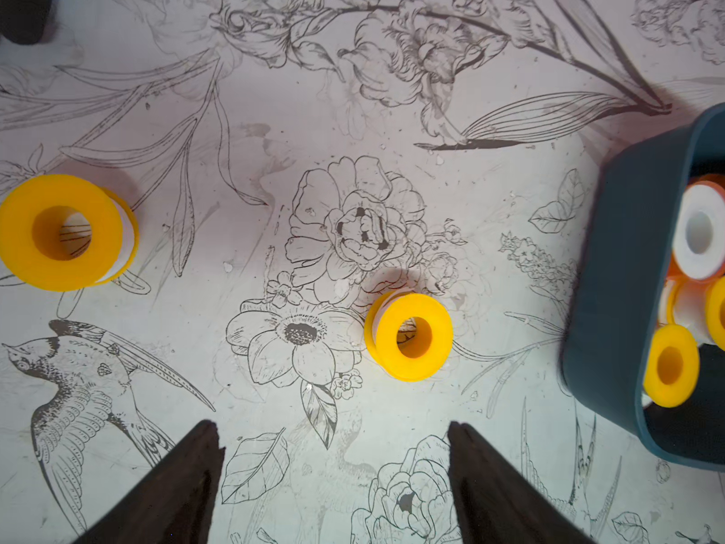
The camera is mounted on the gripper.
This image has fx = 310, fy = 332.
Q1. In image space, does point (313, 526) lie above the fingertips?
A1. Nope.

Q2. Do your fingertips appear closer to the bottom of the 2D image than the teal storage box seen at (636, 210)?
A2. Yep.

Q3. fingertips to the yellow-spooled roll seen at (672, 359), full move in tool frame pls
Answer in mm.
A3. Move 258 millimetres right, 77 millimetres down and 116 millimetres forward.

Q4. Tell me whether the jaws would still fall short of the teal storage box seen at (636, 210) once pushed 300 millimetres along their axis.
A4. Nope.

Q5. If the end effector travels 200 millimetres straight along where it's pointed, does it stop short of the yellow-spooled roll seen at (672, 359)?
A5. Nope.

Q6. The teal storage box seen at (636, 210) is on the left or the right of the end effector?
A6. Pretty sure it's right.

